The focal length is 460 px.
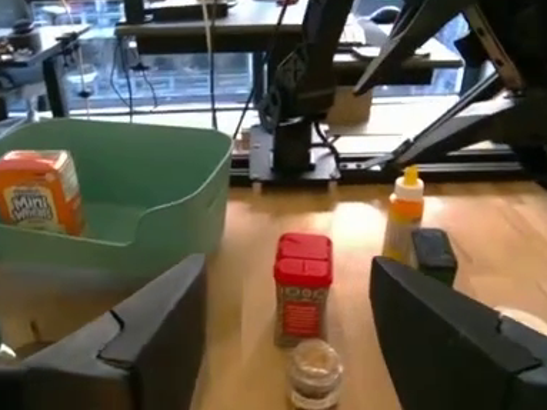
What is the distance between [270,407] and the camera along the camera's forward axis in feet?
1.184

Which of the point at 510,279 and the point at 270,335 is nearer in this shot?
the point at 270,335

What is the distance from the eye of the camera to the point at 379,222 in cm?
59.3

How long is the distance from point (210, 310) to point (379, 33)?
0.960m

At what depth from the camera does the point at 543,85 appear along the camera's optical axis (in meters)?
0.264

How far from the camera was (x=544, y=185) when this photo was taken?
676mm

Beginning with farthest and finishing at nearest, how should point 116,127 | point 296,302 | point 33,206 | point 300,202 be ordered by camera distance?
point 300,202
point 116,127
point 33,206
point 296,302

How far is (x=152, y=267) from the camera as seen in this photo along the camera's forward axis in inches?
16.96

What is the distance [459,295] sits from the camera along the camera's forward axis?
0.279 ft

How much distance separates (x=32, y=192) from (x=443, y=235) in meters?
0.397

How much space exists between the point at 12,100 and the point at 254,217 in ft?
10.618

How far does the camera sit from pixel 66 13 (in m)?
2.867

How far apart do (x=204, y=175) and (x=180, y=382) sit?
1.579 feet

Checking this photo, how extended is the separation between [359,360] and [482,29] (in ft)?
0.896

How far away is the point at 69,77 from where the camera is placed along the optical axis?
2138mm

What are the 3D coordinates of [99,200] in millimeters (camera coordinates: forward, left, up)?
(605, 234, 6)

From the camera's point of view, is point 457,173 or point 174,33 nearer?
point 457,173

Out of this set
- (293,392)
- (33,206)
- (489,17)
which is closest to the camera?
(489,17)

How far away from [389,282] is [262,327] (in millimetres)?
354

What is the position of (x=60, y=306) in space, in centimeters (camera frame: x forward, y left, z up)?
(44.5, 21.0, -10.0)

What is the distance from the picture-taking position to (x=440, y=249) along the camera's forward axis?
40.0 cm

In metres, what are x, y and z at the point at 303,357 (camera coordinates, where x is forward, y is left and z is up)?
(0.330, -0.021, -0.108)

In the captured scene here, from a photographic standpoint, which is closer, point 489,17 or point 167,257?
point 489,17
